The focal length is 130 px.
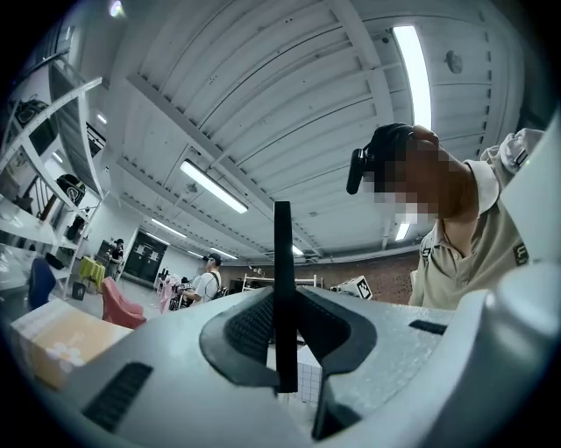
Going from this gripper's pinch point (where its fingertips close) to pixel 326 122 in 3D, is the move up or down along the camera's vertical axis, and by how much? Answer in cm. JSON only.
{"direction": "up", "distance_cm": 114.5}

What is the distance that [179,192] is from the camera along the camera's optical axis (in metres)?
2.517

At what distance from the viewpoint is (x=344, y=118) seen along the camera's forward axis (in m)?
1.122

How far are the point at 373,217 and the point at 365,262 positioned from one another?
1.857m

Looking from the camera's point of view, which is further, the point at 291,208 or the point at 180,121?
the point at 291,208

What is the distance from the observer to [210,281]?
1564mm

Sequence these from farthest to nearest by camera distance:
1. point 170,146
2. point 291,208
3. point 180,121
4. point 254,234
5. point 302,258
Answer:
point 302,258 > point 254,234 > point 291,208 > point 170,146 > point 180,121

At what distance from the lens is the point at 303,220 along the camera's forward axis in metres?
2.912

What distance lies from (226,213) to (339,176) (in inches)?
102.44

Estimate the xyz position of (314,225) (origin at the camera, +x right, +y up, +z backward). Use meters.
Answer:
(0.752, -0.068, -3.059)

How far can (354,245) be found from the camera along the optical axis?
12.222 ft

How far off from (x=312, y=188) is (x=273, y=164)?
727 millimetres

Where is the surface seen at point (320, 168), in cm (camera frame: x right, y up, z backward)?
(53.3, 75.6, -173.9)

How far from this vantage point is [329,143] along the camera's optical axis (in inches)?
55.38

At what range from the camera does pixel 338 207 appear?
7.863 ft

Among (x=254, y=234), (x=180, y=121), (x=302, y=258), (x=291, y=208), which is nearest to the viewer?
(x=180, y=121)

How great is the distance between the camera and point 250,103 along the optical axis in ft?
3.639

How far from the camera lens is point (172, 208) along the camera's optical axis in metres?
3.162

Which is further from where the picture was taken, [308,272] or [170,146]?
[308,272]

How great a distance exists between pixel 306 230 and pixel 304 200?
3.726 feet

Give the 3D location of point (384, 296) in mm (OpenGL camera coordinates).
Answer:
(2836, -2057, -2865)

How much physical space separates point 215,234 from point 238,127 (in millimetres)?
3769

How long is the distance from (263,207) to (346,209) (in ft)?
5.168

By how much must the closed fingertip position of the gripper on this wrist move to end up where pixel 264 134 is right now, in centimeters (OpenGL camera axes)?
(-22.2, 111.4, -130.5)

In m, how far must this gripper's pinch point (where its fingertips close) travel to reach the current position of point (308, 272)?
4.801

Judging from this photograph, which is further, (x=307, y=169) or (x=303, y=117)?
(x=307, y=169)

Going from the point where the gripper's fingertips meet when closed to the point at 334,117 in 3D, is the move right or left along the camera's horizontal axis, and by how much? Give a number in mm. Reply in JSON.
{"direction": "right", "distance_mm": 546}
